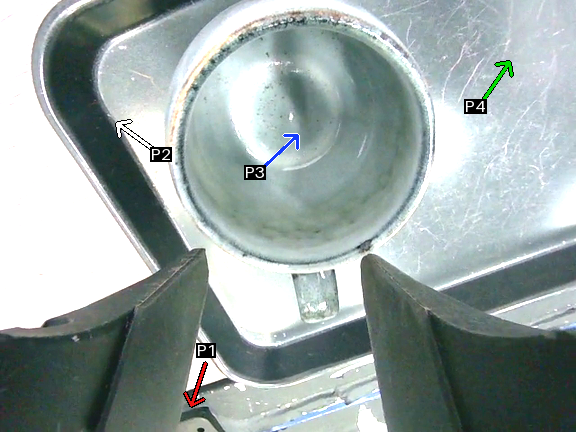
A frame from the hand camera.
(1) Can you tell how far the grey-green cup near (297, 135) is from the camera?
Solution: The grey-green cup near (297, 135) sits about 7 inches away.
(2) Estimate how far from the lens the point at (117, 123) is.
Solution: 7 inches, roughly.
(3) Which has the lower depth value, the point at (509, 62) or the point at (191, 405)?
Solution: Going with the point at (509, 62).
